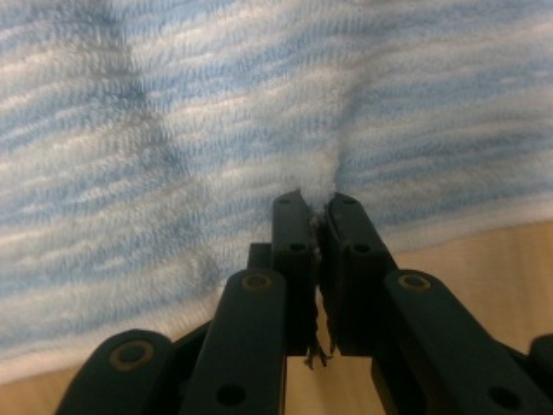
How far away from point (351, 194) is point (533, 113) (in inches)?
1.88

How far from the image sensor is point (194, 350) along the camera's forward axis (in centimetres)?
6.5

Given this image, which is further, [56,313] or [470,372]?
[56,313]

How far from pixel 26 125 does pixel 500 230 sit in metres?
0.133

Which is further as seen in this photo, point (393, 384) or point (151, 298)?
point (151, 298)

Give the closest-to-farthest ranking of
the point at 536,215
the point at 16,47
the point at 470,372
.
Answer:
the point at 470,372 < the point at 16,47 < the point at 536,215

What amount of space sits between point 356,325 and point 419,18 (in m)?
0.071

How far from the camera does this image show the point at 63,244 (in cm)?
9.4

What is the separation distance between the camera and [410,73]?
9.1cm

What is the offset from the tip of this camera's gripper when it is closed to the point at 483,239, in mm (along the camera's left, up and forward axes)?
(-55, -3, 4)

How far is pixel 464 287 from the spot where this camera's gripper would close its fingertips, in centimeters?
5.5

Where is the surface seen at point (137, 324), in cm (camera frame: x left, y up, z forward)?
(3.7, -3.1, 9.9)

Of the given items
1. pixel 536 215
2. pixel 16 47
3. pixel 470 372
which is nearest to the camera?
pixel 470 372

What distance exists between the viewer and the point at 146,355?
5.7 centimetres

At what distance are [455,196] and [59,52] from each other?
99 millimetres

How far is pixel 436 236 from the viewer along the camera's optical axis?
9.6cm

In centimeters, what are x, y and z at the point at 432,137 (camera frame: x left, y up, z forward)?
(-3.9, 1.7, 9.3)

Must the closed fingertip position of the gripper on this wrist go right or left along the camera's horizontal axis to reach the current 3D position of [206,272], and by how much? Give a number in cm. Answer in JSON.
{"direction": "left", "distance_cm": 2.7}

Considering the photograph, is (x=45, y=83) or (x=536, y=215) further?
(x=536, y=215)

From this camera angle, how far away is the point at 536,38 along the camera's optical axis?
0.286ft

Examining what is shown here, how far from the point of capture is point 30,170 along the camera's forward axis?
0.291ft

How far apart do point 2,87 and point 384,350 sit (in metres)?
0.100

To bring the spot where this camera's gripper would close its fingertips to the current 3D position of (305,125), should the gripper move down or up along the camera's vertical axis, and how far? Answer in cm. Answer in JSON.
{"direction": "up", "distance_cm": 2.6}

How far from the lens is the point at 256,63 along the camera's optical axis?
88 mm

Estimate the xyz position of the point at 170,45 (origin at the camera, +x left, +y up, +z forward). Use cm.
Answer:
(2.4, 3.7, 8.6)

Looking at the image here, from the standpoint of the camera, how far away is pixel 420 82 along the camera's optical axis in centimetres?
9.1

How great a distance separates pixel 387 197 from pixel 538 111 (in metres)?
0.041
